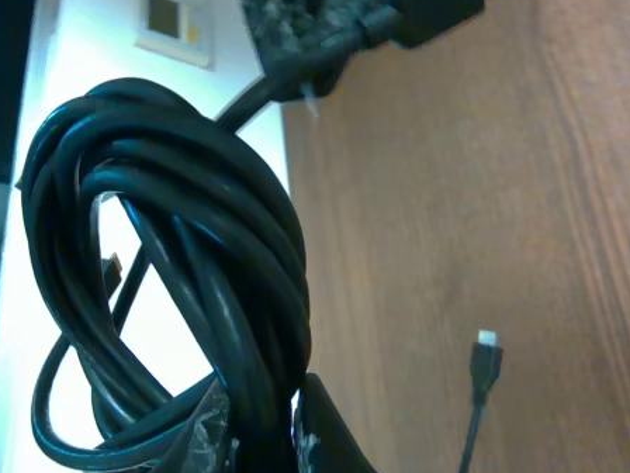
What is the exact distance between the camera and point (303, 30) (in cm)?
10.7

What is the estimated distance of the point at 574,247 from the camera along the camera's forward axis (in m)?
0.388

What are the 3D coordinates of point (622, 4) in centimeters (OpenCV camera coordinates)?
(24.4, -18.5, 38.3)

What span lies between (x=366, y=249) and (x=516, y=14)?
0.297m

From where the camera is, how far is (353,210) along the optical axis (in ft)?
2.017

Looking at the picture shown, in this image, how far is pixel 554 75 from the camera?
1.375 ft

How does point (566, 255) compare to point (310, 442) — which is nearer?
point (310, 442)

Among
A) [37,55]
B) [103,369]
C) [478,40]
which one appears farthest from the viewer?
[37,55]

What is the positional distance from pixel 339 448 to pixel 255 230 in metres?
0.039

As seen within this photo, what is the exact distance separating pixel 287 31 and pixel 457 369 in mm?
422

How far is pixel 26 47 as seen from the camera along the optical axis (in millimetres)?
617

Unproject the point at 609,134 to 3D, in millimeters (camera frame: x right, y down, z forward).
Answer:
(231, -80, 378)

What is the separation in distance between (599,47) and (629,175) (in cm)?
11.3

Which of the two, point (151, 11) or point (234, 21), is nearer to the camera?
point (151, 11)

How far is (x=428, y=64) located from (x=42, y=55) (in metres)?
0.514

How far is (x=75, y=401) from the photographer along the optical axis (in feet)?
1.564

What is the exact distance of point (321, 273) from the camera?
25.75 inches

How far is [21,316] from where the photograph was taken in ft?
1.527

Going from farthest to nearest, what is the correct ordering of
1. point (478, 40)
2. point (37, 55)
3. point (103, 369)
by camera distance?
point (37, 55) > point (478, 40) > point (103, 369)

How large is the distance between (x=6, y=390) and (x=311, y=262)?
40.8cm

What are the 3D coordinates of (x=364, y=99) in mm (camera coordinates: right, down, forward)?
(66, -185, 624)

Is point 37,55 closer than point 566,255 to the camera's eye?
No

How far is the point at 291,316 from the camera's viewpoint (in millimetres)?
87
